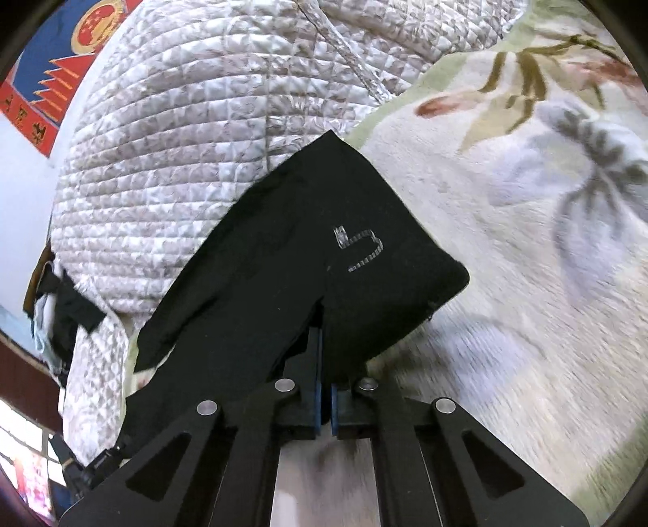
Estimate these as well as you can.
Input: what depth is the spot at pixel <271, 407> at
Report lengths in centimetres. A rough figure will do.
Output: 7 cm
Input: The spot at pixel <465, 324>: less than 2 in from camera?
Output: no
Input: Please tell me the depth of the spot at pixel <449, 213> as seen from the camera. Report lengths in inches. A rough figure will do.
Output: 6 in
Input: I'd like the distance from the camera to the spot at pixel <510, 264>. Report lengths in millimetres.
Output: 119 mm
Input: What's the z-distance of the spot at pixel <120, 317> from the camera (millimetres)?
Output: 486 mm
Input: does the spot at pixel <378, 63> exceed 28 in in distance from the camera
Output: no
